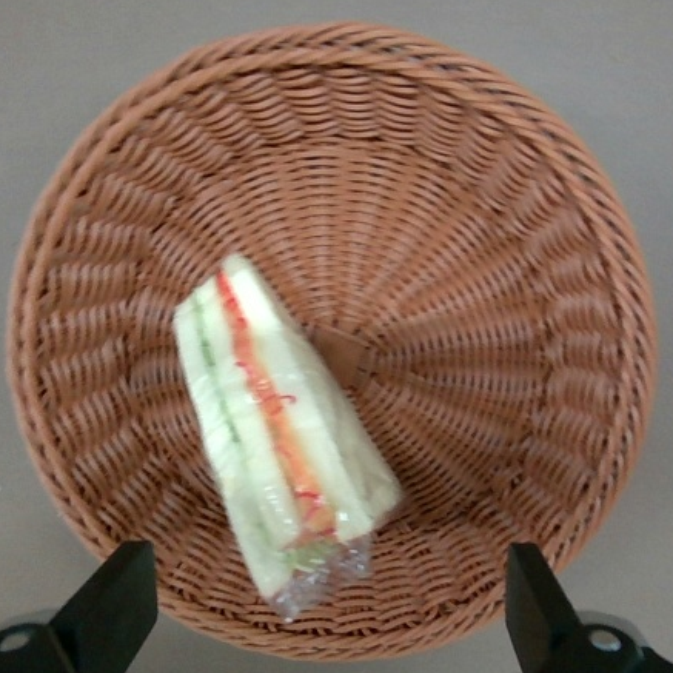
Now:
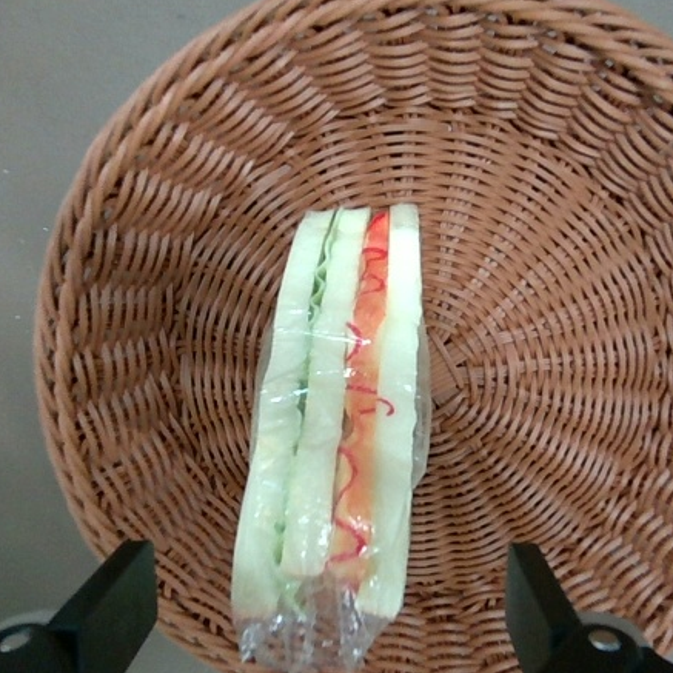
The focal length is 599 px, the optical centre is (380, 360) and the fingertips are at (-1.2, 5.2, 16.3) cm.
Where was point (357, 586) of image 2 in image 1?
[332, 527]
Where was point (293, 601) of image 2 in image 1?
[298, 564]
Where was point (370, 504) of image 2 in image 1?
[307, 468]
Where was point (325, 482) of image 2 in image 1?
[276, 476]
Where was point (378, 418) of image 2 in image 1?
[286, 410]
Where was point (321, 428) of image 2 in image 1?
[256, 445]
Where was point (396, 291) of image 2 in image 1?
[255, 319]
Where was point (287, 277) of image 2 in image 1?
[184, 361]
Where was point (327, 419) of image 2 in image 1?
[255, 434]
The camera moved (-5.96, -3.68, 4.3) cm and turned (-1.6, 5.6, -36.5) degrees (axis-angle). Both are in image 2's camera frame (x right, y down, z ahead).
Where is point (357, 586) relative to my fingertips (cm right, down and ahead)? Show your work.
Same point in image 1: (332, 527)
Lens distortion: small
Corrected for the turn = (332, 527) rotated by (1.6, -5.6, 36.5) degrees = (190, 433)
Shift in x = 190 - 357 = -167 px
Pixels from centre = 190 - 380 = -190 px
Depth = (focal length × move right - pixels from centre × move ahead) / shift = (599 × (-5.96) - (-190) × 4.3) / (-167) = (-3570.04 - (-817)) / (-167) = -2753.04 / (-167) = 16.5 cm
Right of the camera = (x - centre x) × depth / focal length = (357 - 380) × 16.5 / 599 = -0.6 cm
Down from the camera = (y - centre y) × depth / focal length = (586 - 360) × 16.5 / 599 = 6.2 cm
Offset = (right, down, depth) - fingertips = (-0.6, 6.2, 16.5) - (-1.2, 5.2, 16.3) = (0.6, 1.0, 0.2) cm
Between the fingers? maybe
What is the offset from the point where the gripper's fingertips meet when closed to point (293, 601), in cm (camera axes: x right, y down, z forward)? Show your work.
Same point in image 1: (298, 564)
Lens distortion: small
Corrected for the turn = (298, 564) rotated by (1.6, -5.6, 36.5) degrees = (139, 443)
Shift in y = 443 - 601 = -158 px
Pixels from centre = 443 - 360 = 83 px
Depth = (focal length × move down - pixels from centre × move ahead) / shift = (599 × (-3.68) - 83 × 4.3) / (-158) = (-2204.32 - 356.9) / (-158) = -2561.22 / (-158) = 16.2 cm
Right of the camera = (x - centre x) × depth / focal length = (293 - 380) × 16.2 / 599 = -2.4 cm
Down from the camera = (y - centre y) × depth / focal length = (601 - 360) × 16.2 / 599 = 6.5 cm
Offset = (right, down, depth) - fingertips = (-2.4, 6.5, 16.2) - (-1.2, 5.2, 16.3) = (-1.2, 1.3, -0.1) cm
Between the fingers? maybe
